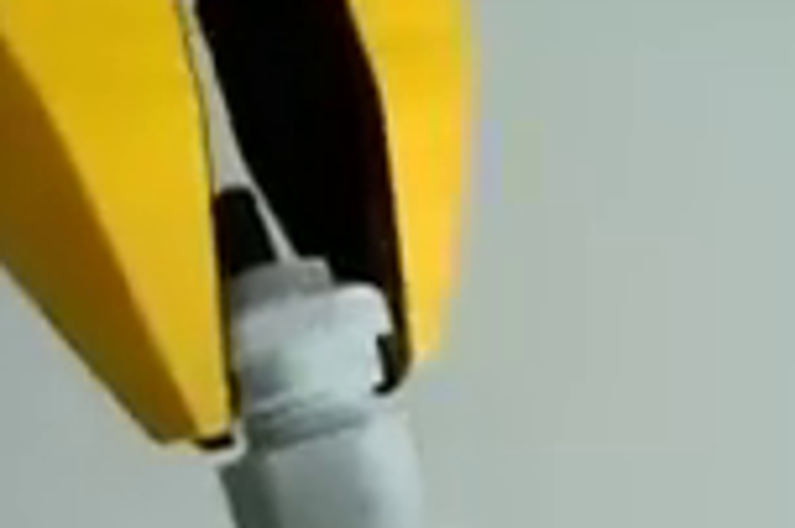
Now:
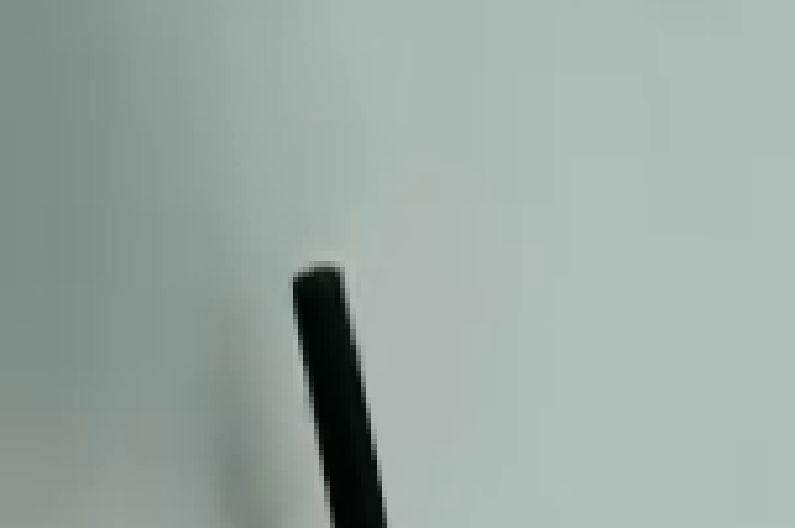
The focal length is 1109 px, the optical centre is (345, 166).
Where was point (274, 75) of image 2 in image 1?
hidden
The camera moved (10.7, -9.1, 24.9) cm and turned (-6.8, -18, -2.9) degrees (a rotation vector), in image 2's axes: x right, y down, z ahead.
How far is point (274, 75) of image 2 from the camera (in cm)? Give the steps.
Match in image 1: hidden, so can't triangulate
Estimated depth ~ 19.9 cm
